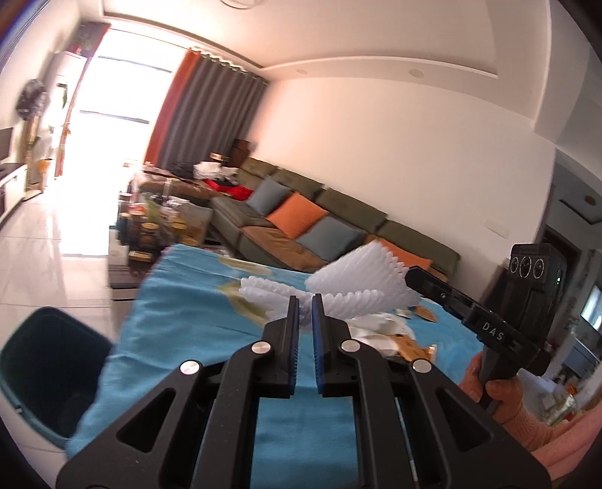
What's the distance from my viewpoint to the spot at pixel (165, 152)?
Its depth is about 289.1 centimeters.

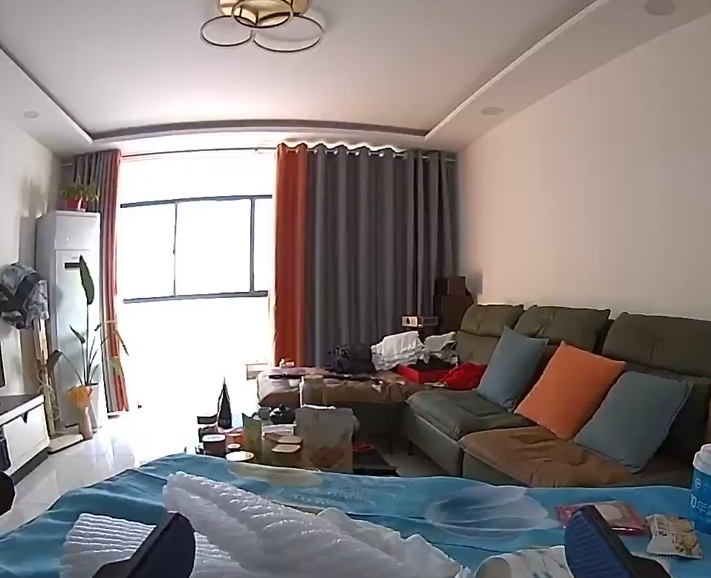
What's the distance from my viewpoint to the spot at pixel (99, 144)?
Its depth is about 340.1 centimeters.

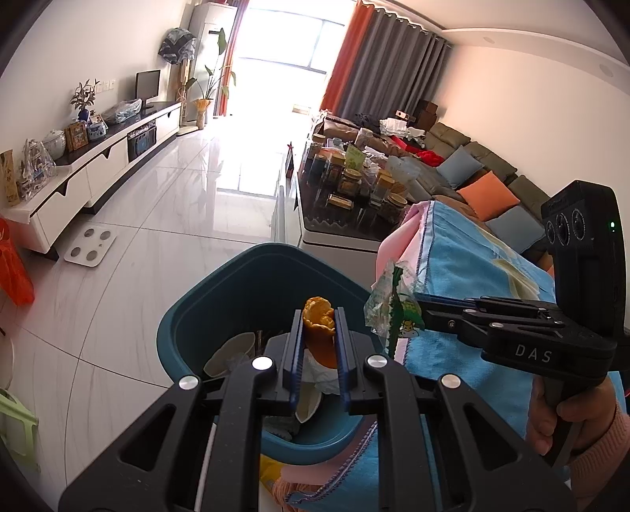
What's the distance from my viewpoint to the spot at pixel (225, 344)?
Its depth is about 28.7 centimeters.

